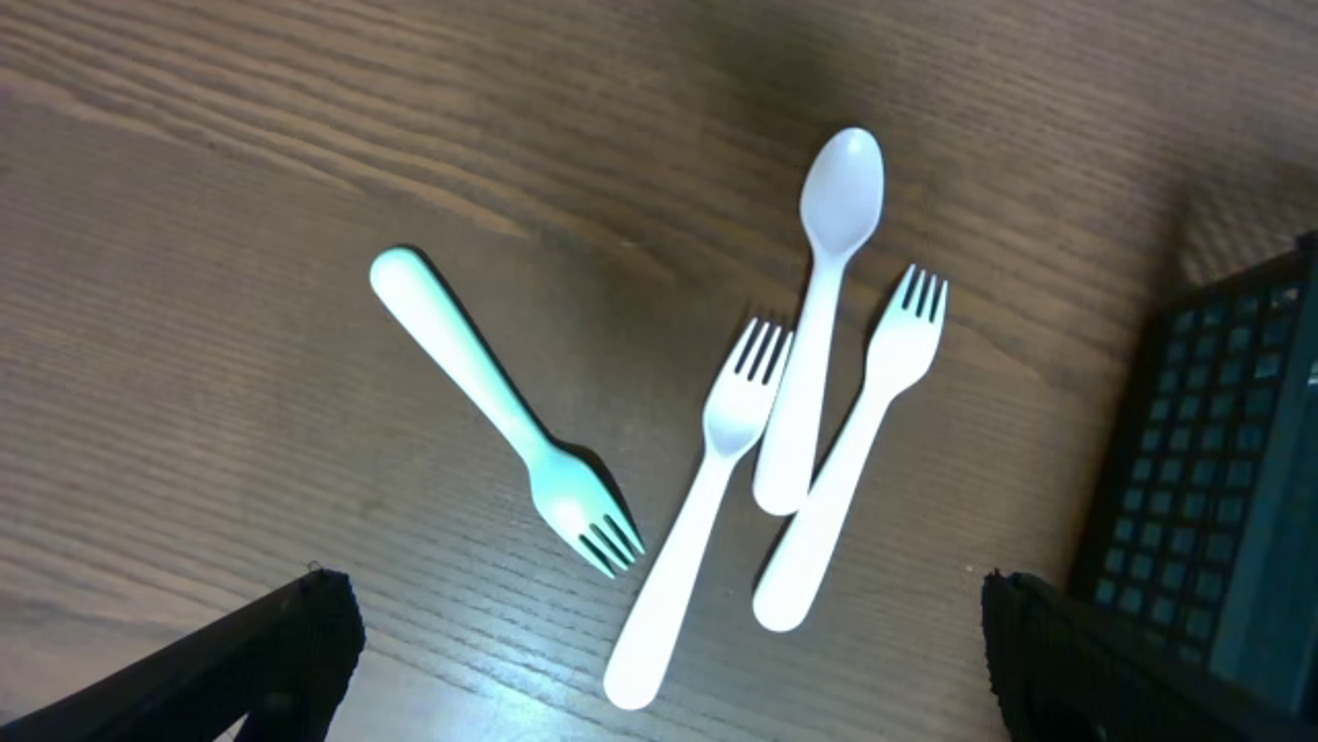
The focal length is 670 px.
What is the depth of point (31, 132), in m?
0.272
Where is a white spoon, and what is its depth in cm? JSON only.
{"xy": [820, 289], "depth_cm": 27.6}
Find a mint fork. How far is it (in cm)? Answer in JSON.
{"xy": [495, 413], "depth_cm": 26.7}
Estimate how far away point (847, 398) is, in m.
0.276
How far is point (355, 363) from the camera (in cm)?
26.9
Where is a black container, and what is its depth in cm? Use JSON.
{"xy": [1236, 475], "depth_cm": 20.9}
